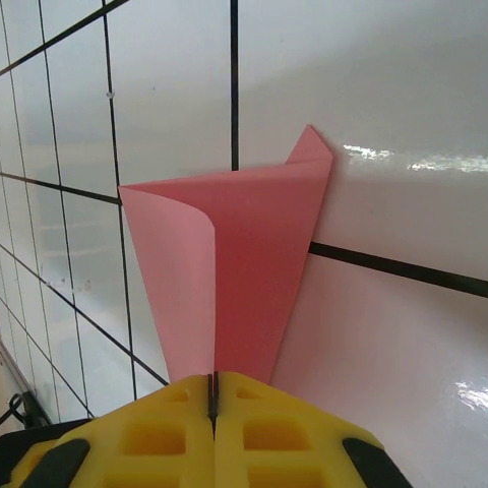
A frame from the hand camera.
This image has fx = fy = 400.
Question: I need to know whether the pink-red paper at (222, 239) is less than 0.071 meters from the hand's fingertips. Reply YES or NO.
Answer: YES.

